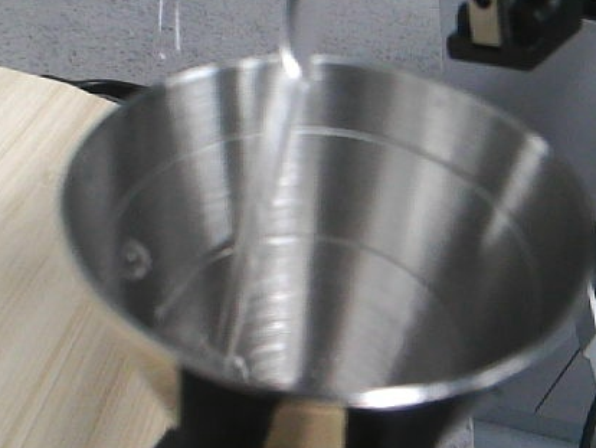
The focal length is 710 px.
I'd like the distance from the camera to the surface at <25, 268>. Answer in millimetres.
255 millimetres
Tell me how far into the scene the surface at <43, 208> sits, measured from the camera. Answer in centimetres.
27.7 centimetres
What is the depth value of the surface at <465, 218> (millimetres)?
118 millimetres
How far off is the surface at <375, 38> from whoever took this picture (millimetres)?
500 millimetres
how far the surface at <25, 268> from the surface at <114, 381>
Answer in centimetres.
5.7 centimetres
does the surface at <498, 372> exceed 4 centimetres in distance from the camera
yes
